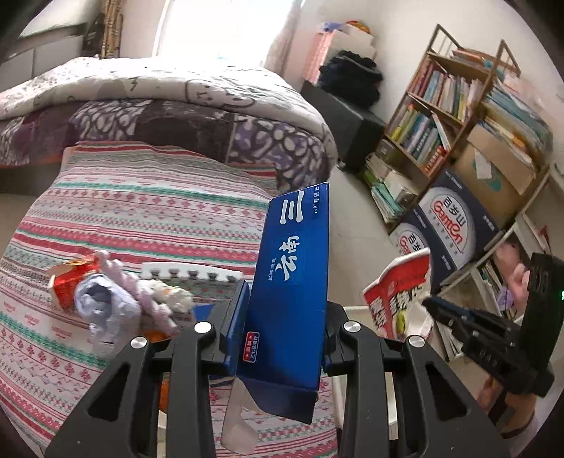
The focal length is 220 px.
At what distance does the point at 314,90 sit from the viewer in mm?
1733

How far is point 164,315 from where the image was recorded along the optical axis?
0.209 meters

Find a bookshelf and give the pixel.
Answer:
(458, 116)

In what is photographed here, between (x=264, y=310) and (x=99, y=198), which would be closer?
(x=264, y=310)

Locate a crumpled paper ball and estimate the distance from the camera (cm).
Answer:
[102,299], 15.1 cm

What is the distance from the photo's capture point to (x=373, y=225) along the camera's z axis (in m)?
1.032

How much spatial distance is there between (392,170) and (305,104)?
64.3 centimetres

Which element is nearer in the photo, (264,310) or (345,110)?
(264,310)

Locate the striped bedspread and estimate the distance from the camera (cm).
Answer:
(148, 208), 33.9 cm

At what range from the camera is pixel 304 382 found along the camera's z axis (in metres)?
0.065

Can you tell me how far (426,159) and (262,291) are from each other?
108.4cm

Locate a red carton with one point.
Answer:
(65, 282)

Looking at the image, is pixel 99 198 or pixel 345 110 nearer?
pixel 99 198

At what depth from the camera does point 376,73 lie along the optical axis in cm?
132.1

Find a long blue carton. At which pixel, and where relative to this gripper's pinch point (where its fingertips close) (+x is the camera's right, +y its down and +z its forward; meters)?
(294,261), offset (0.008, -0.022, -0.033)

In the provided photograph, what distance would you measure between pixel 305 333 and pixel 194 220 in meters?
0.328

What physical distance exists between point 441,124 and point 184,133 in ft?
3.467

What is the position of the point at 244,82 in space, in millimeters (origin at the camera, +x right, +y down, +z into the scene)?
(-120, -550, 646)

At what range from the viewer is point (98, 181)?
1.079 ft

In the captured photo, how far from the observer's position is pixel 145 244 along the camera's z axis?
29.8 cm

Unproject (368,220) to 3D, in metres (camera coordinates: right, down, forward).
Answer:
(0.468, -0.069, 1.047)

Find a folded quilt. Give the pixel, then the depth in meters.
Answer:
(159, 92), 0.459 meters

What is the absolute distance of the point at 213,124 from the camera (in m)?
0.488
